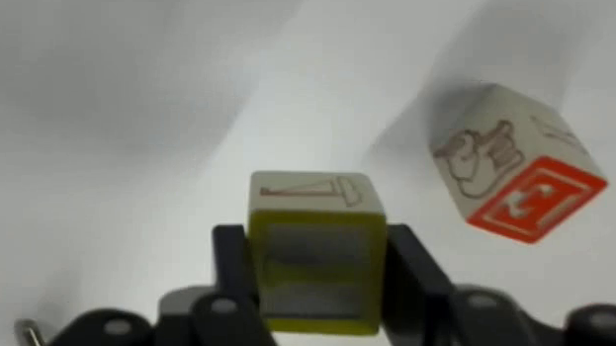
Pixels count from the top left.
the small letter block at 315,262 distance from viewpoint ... 16 cm
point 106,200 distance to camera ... 22 cm
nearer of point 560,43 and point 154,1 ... Point 154,1
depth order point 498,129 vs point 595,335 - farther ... Point 498,129
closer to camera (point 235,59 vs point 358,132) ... Point 235,59
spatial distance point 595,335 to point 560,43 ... 12 cm
